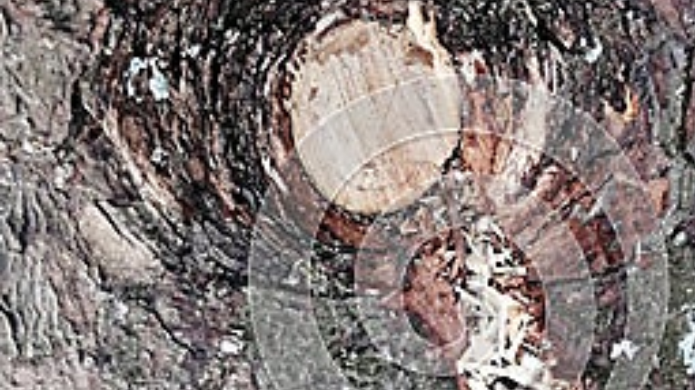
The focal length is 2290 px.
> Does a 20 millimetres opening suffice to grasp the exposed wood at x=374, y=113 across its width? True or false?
False.
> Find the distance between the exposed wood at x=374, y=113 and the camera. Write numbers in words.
Four hundred eighty-seven millimetres.
